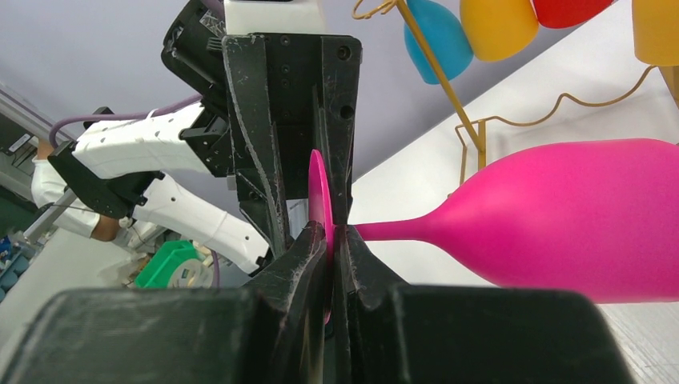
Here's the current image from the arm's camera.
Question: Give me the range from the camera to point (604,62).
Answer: about 56.3 cm

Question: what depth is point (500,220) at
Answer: about 14.4 cm

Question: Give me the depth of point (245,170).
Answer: about 20.4 cm

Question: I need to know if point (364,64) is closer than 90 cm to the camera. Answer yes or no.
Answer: yes

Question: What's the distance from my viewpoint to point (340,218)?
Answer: about 16.5 cm

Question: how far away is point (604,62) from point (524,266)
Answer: about 60.6 cm

